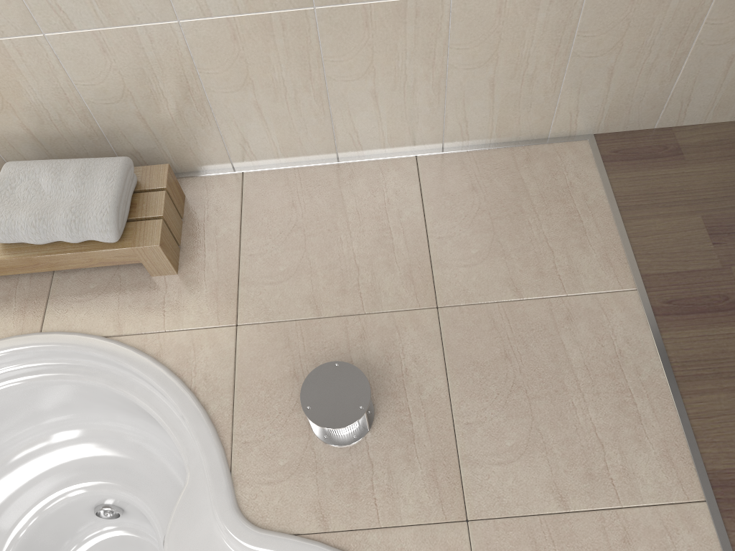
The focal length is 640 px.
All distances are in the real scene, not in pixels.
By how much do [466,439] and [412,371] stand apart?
0.65 feet

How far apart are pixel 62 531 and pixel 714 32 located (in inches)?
87.5

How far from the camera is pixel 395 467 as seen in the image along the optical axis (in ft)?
4.53

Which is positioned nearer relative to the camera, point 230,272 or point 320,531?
point 320,531

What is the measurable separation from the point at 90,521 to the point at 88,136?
1140 mm

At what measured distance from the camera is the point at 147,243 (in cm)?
155

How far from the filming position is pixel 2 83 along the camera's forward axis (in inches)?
60.0

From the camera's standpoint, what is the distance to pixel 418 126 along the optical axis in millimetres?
1745

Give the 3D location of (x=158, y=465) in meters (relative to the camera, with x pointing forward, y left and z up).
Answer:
(1.80, 0.59, -0.54)

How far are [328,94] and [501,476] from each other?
1.01 metres

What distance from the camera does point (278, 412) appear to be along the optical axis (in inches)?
57.5

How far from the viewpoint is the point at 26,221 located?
4.95 feet

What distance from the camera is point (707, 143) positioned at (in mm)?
1776

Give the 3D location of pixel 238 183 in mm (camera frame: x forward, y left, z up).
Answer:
(1811, 367, 262)

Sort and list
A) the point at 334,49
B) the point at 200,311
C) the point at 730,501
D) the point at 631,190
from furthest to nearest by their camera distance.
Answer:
1. the point at 631,190
2. the point at 200,311
3. the point at 334,49
4. the point at 730,501

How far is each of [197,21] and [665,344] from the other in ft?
4.25

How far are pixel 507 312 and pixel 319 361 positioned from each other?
471 mm

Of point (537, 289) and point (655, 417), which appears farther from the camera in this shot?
point (537, 289)

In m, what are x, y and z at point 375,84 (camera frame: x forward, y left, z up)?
(1.60, -0.02, 0.48)

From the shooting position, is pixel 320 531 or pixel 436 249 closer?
pixel 320 531

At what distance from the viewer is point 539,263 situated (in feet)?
5.30

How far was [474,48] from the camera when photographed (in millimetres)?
1529

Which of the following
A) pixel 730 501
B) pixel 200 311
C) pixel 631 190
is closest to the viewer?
pixel 730 501
